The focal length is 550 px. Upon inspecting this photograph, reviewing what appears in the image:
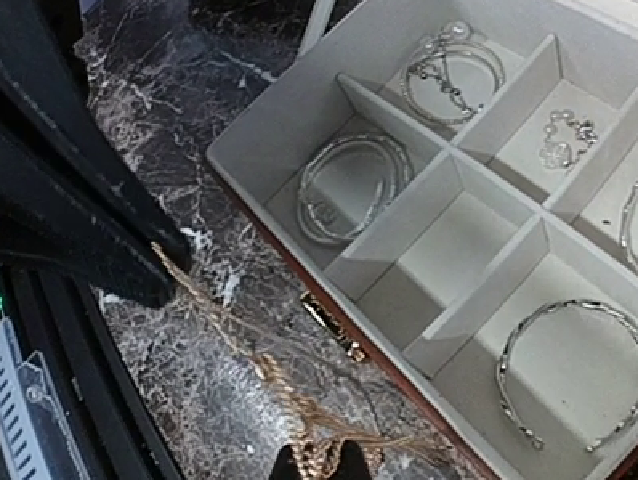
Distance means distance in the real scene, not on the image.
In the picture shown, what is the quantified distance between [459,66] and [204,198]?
6.87 inches

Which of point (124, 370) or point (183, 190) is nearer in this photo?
point (124, 370)

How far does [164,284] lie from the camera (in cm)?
11.3

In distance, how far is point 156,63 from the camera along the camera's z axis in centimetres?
43.1

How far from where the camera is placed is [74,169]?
4.21 inches

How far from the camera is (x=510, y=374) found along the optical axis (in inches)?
8.61

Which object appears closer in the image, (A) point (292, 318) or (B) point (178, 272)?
(B) point (178, 272)

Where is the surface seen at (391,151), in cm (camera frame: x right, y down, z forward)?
(3.9, -4.7, 29.2)

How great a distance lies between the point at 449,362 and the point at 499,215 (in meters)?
0.073

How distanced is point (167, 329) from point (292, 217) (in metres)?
0.099

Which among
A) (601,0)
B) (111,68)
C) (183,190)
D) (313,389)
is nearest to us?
(601,0)

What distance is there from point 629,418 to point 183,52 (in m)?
0.400

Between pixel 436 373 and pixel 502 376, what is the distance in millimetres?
30

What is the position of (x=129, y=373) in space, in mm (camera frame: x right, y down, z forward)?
(-114, 82, 313)

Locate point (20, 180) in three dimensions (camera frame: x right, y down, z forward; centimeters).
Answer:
(-6.1, -1.1, 10.0)

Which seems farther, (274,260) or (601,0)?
(274,260)

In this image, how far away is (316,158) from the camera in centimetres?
30.4

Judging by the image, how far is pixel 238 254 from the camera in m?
0.312

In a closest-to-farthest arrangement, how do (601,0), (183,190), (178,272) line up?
(178,272)
(601,0)
(183,190)

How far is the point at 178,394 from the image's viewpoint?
29.0cm

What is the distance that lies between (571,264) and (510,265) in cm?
3.3

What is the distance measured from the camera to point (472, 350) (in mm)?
230

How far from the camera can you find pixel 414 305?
0.834 ft
